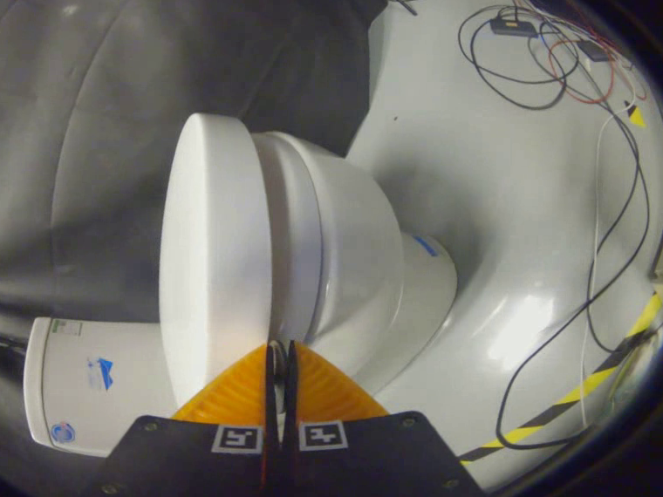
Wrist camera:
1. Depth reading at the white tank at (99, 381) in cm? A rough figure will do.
The depth at the white tank at (99, 381) is 30 centimeters.
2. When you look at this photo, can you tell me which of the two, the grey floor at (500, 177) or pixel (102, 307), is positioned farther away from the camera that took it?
Out of the grey floor at (500, 177) and pixel (102, 307), the one further from the camera is pixel (102, 307).
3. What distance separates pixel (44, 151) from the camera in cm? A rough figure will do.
Pixel (44, 151) is at a depth of 33 centimeters.
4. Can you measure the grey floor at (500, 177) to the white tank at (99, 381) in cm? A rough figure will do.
The estimated distance from the white tank at (99, 381) to the grey floor at (500, 177) is 77 centimeters.
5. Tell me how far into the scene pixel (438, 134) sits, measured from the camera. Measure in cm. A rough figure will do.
From the viewpoint of this photo, pixel (438, 134) is 53 centimeters away.
